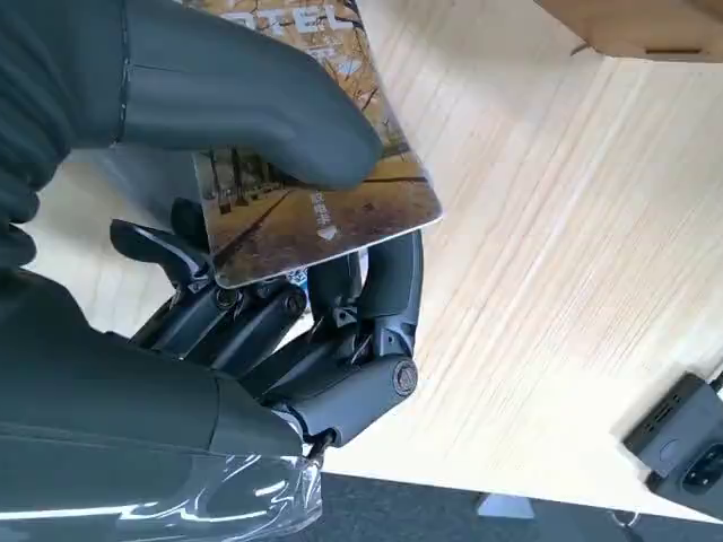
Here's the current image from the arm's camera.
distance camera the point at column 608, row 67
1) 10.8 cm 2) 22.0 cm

2

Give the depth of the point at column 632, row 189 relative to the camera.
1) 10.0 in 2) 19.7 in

1

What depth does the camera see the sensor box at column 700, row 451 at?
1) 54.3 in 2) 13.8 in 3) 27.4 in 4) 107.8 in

2

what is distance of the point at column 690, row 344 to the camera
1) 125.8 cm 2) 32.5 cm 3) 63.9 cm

2

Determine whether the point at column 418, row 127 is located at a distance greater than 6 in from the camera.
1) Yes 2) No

1

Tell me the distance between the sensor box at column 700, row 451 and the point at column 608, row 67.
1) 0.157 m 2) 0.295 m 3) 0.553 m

2

